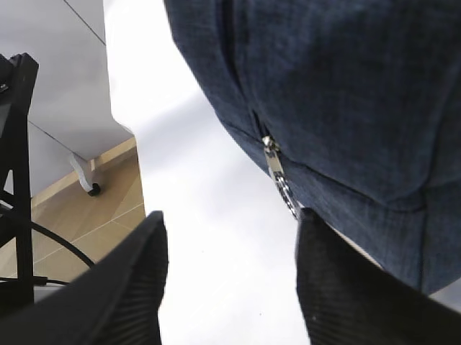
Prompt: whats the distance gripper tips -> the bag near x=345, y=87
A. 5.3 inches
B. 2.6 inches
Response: B. 2.6 inches

